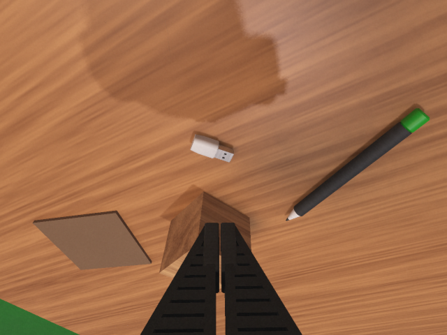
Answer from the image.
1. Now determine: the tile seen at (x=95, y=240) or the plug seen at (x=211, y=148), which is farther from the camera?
The tile.
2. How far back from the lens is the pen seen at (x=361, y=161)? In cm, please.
18.9 centimeters.
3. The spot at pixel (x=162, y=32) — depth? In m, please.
0.148 meters.
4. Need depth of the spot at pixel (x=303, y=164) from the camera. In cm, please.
20.4 centimeters.
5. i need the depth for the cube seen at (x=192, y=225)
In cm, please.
20.8 centimeters.
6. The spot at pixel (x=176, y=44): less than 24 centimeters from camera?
Yes.
